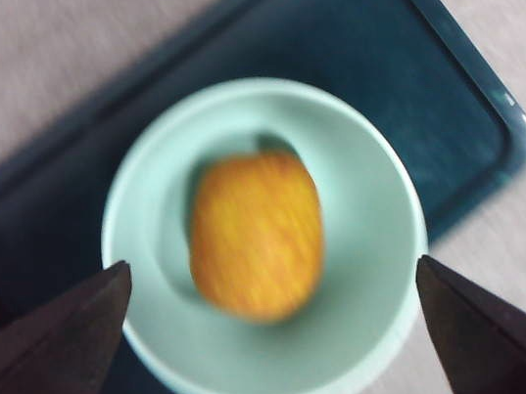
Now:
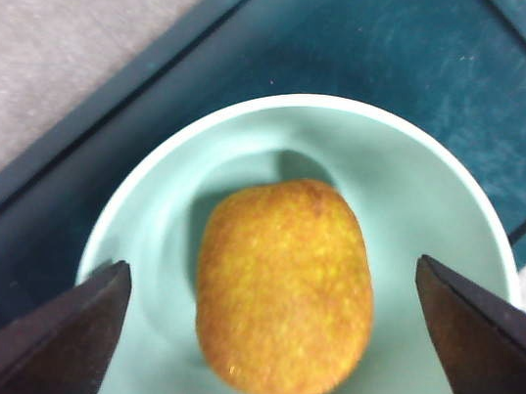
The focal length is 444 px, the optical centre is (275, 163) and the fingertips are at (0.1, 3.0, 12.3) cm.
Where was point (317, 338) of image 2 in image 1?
[282, 269]
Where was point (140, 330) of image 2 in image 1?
[145, 265]
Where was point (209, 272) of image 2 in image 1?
[201, 217]
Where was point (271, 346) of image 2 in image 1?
[247, 273]
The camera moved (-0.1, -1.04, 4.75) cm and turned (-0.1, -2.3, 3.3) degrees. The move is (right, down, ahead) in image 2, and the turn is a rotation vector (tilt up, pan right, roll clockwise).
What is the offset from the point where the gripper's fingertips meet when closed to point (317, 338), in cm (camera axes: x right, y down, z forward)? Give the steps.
Match in image 1: (282, 269)
Lens distortion: small
With the camera's turn undone = (282, 269) rotated by (0.1, 2.3, -3.3) degrees = (306, 267)
Parallax in y = 267 - 338 = -71 px
Pixels from centre = 267 - 163 = 104 px
Depth = (focal length * move down - pixels from centre * move ahead) / parallax = (444 * (-1.04) - 104 * 4.75) / (-71) = (-461.76 - 494) / (-71) = -955.76 / (-71) = 13.5 cm
Right of the camera = (x - centre x) * depth / focal length = (317 - 275) * 13.5 / 444 = 1.3 cm
Down from the camera = (y - centre y) * depth / focal length = (338 - 163) * 13.5 / 444 = 5.3 cm
Offset = (right, down, depth) - fingertips = (1.3, 5.3, 13.5) - (0.1, 3.0, 12.3) = (1.2, 2.3, 1.2) cm
Between the fingers? no
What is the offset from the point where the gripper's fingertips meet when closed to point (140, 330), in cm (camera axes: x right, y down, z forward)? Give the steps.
Match in image 1: (145, 265)
Lens distortion: small
With the camera's turn undone = (145, 265) rotated by (0.1, 2.3, -3.3) degrees = (170, 270)
Parallax in y = 270 - 330 = -60 px
Pixels from centre = 270 - 163 = 107 px
Depth = (focal length * move down - pixels from centre * move ahead) / parallax = (444 * (-1.04) - 107 * 4.75) / (-60) = (-461.76 - 508.25) / (-60) = -970.01 / (-60) = 16.2 cm
Right of the camera = (x - centre x) * depth / focal length = (140 - 275) * 16.2 / 444 = -4.9 cm
Down from the camera = (y - centre y) * depth / focal length = (330 - 163) * 16.2 / 444 = 6.1 cm
Offset = (right, down, depth) - fingertips = (-4.9, 6.1, 16.2) - (0.1, 3.0, 12.3) = (-5.0, 3.1, 3.9) cm
Between the fingers? no
